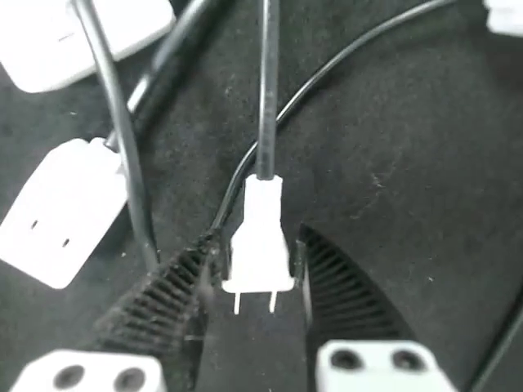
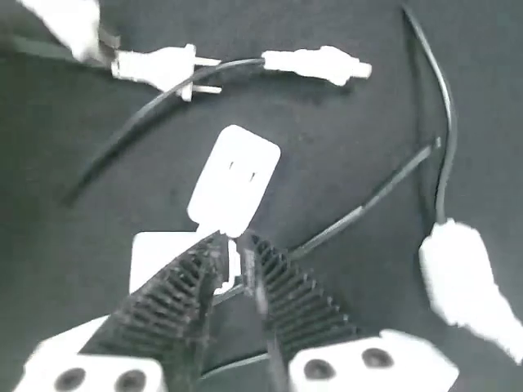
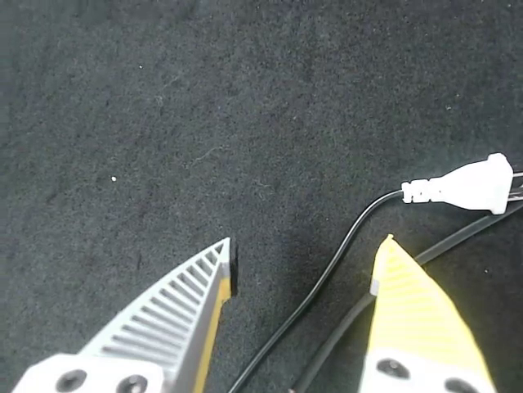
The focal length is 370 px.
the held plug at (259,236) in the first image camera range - 120 millimeters
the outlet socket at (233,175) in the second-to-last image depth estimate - 181 millimeters
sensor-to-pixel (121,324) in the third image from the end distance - 88 millimeters
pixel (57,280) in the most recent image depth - 167 millimeters
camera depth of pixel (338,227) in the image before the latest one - 222 millimeters
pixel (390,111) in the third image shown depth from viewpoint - 171 millimeters
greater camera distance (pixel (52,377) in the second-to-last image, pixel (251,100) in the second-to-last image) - Pixel (251,100) in the second-to-last image
